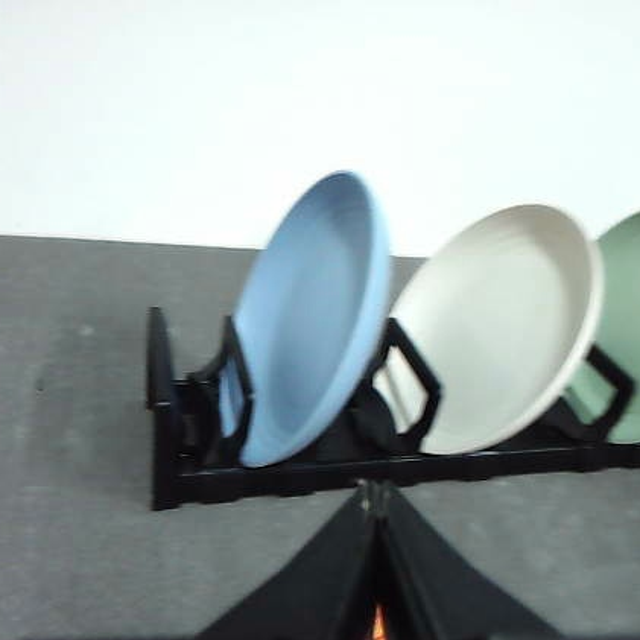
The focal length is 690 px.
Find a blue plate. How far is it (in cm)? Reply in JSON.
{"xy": [315, 312], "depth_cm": 47.5}
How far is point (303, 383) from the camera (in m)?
0.455
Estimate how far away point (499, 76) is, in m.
0.770
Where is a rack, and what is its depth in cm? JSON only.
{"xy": [184, 458], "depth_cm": 44.0}
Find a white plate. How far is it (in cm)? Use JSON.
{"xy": [510, 347], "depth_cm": 50.4}
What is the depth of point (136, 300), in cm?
63.9
